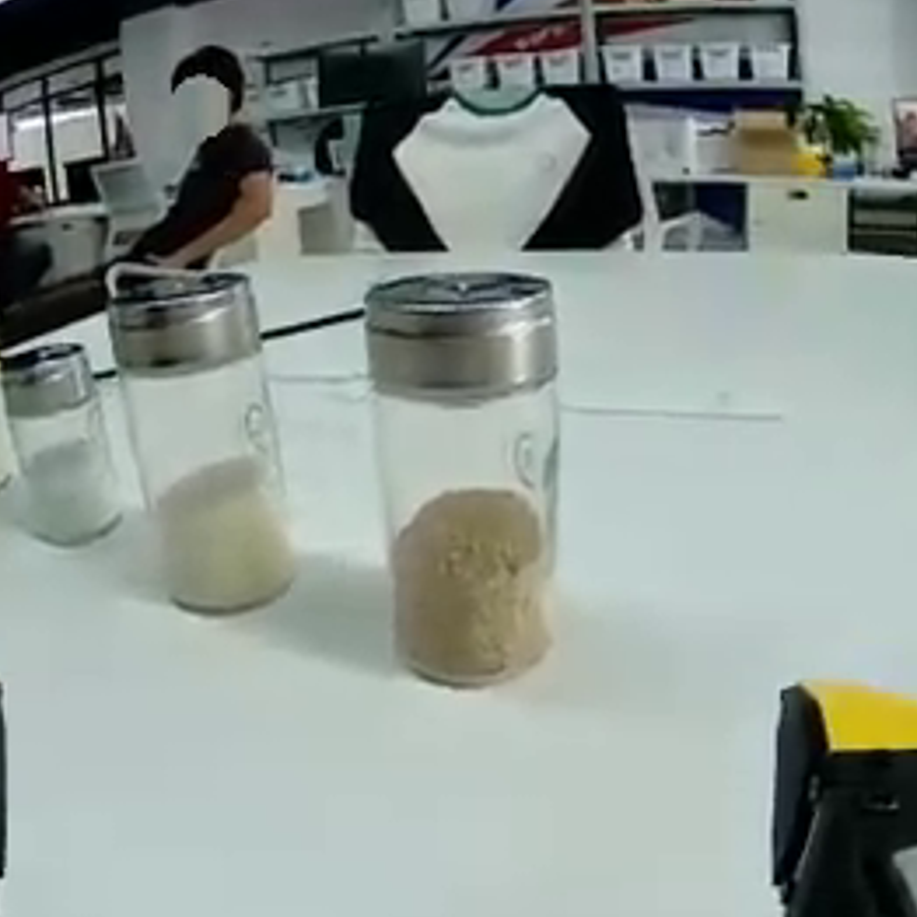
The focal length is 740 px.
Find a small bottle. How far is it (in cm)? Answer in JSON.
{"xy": [456, 337], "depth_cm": 19.1}
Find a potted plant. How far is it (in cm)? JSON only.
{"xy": [838, 127], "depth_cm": 251.3}
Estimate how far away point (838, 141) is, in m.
2.518
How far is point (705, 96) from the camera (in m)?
4.304
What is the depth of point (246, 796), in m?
0.180
